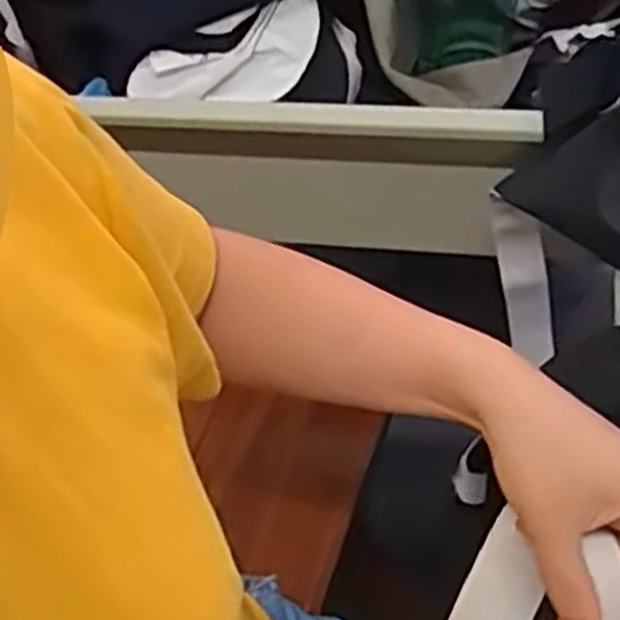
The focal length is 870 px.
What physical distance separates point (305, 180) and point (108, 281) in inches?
16.65

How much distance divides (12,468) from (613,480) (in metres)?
0.252

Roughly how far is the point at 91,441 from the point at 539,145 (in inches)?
16.33

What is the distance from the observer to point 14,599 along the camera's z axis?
0.253 meters

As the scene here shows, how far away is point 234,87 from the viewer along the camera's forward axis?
0.686m

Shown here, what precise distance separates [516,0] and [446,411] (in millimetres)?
445

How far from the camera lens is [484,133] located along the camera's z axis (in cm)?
60.7

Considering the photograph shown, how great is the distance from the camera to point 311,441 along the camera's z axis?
1043 mm

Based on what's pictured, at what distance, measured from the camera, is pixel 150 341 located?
1.050 ft

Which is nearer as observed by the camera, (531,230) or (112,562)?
(112,562)

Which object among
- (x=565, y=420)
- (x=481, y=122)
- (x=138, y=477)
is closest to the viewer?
(x=138, y=477)

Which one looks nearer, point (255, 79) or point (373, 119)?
point (373, 119)

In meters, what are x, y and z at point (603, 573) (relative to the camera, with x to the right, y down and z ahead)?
(0.132, 0.119, 0.399)

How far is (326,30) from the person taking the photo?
2.342 ft

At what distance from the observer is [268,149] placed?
26.29 inches

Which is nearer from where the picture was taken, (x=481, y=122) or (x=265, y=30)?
(x=481, y=122)

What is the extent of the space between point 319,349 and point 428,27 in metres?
0.468

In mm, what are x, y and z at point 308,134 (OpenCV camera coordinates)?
(-1, -130, 642)

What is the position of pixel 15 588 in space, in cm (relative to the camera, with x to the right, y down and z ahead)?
(-8.3, 7.8, 25.4)

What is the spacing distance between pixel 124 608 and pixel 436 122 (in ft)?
1.412

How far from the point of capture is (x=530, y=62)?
688mm

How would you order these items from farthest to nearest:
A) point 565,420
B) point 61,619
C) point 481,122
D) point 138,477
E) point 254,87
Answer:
point 254,87
point 481,122
point 565,420
point 138,477
point 61,619

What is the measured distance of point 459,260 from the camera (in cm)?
73.0
